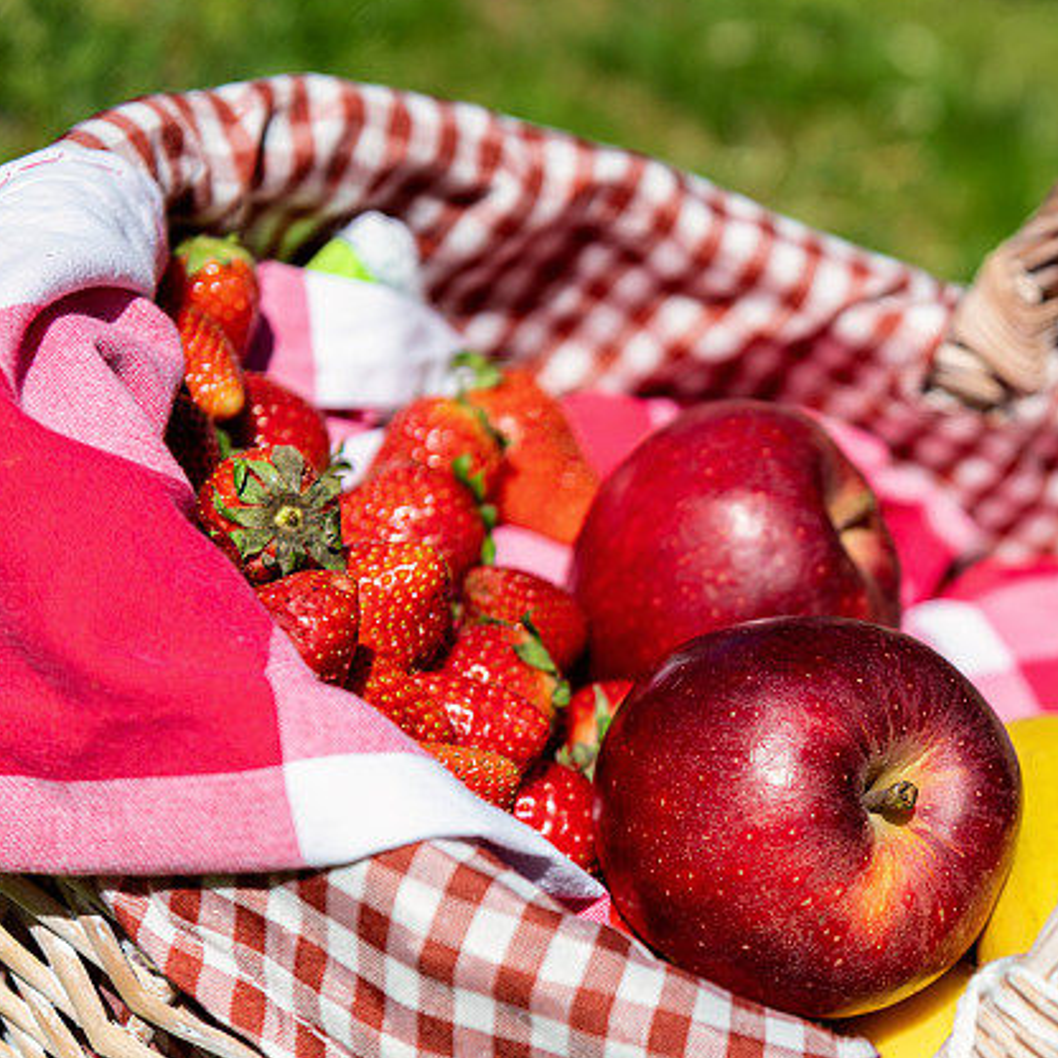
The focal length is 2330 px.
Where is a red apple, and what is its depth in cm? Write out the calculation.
Pixel: (810, 812)
Edges: (596, 782), (1008, 843)
Size in pixels = sqrt((1008 - 596)^2 + (843 - 782)^2) = 416 px
Real size ≈ 8.0 cm
Distance from the camera = focal length * real size / size in pixels = 2330 * 8.0 / 416 = 44.8 cm
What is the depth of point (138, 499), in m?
0.419
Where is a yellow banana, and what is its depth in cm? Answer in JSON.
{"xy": [1038, 883], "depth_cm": 48.5}
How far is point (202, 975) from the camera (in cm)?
41.4
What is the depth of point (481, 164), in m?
0.601
